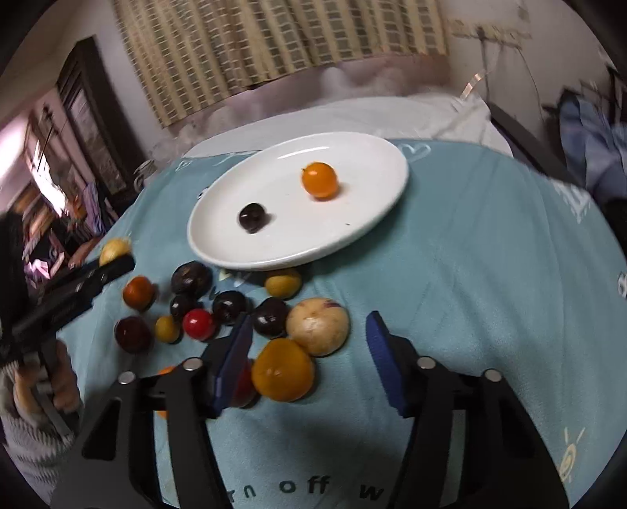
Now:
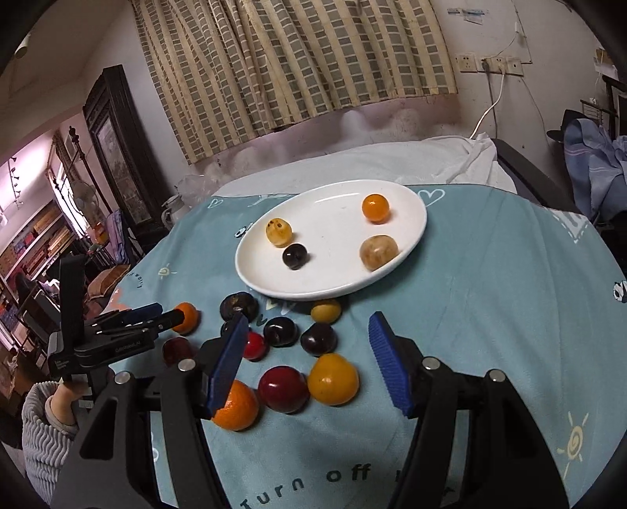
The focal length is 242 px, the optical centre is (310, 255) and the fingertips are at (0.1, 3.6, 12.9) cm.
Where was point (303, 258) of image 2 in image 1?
[262, 220]
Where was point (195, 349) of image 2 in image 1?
[148, 328]
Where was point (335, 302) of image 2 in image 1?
[293, 272]
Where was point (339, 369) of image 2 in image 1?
[291, 358]
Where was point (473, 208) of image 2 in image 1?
[463, 167]
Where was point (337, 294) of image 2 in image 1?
[298, 262]
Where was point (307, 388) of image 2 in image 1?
[252, 379]
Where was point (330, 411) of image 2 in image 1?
[283, 408]
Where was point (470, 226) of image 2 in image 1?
[461, 186]
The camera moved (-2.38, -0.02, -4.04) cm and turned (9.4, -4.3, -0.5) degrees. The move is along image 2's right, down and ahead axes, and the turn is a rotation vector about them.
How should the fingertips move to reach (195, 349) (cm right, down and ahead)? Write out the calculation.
Match in image 1: (148, 328)
Lens distortion: too large to triangulate
Estimated depth ~ 25.4 cm
Right of the camera ~ -14.1 cm
Down from the camera ~ 11.4 cm
From the fingertips = (right, down, depth) - fingertips = (-14.1, 11.4, 25.4) - (0.1, 3.6, 12.9) = (-14.2, 7.8, 12.5) cm
Would closing now pinch that exact spot? no
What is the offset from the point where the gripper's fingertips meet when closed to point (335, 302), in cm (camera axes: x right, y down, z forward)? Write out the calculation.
Match in image 1: (293, 272)
Lens distortion: small
Corrected for the turn = (293, 272) rotated by (-9.4, 4.3, 0.5) degrees = (311, 313)
Disparity in x = 311 - 335 = -24 px
Pixels from centre = 311 - 310 = 1 px
Depth = (focal length * move right - pixels from centre * move ahead) / disparity = (242 * (-2.38) - 1 * (-4.04)) / (-24) = (-575.96 - (-4.04)) / (-24) = -571.92 / (-24) = 23.8 cm
Right of the camera = (x - centre x) * depth / focal length = (335 - 310) * 23.8 / 242 = 2.5 cm
Down from the camera = (y - centre y) * depth / focal length = (302 - 255) * 23.8 / 242 = 4.6 cm
From the fingertips = (right, down, depth) - fingertips = (2.5, 4.6, 23.8) - (0.1, 3.6, 12.9) = (2.4, 1.0, 10.9) cm
Would closing now pinch that exact spot? no
